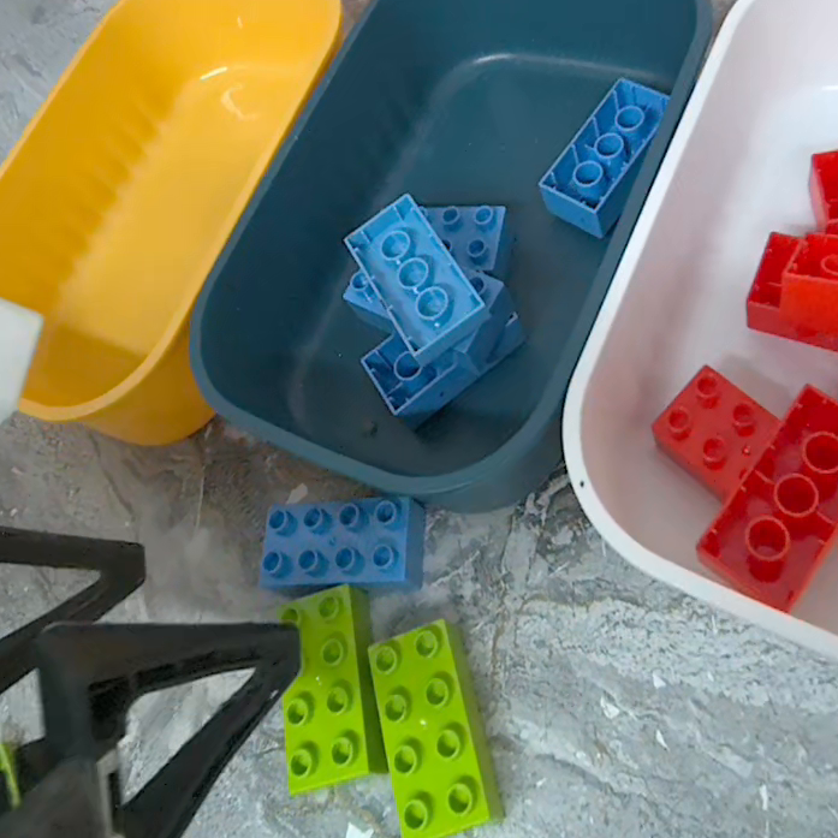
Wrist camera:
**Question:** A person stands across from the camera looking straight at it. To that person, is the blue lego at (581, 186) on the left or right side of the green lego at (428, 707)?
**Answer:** Left.

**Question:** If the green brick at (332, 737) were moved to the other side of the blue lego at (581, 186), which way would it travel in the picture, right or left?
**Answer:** Right.

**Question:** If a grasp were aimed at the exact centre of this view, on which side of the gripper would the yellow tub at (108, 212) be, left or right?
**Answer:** Left.

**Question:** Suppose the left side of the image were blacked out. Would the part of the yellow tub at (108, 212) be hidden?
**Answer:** Yes.

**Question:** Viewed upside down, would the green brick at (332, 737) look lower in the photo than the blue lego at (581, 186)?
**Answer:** No.

